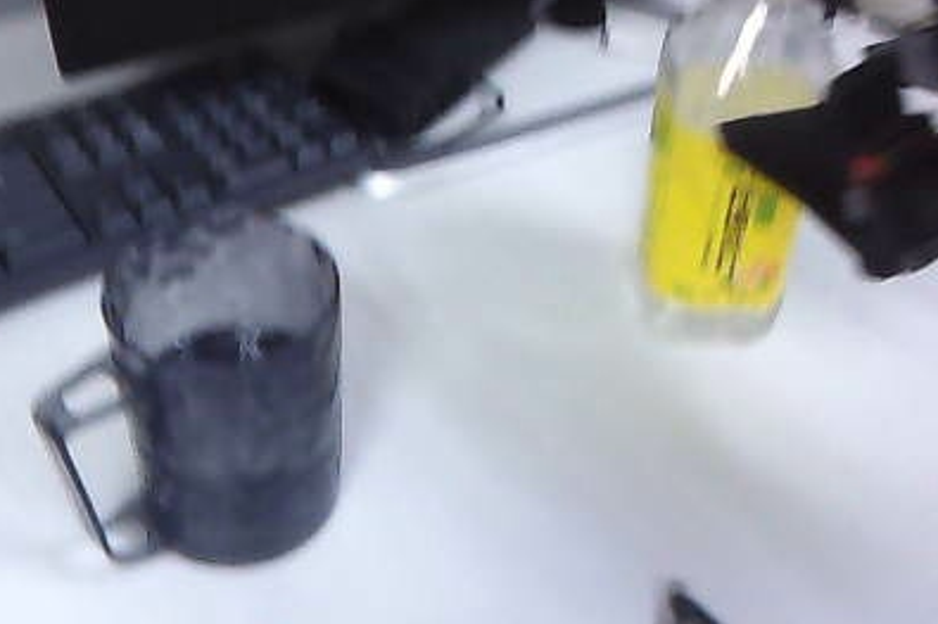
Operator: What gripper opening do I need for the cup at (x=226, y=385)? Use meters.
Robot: 0.089 meters
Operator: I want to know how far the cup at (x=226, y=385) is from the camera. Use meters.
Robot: 0.321 meters
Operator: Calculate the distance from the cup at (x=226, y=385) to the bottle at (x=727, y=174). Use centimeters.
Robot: 20.2 centimeters
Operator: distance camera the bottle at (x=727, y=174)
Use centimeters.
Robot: 39.6 centimeters
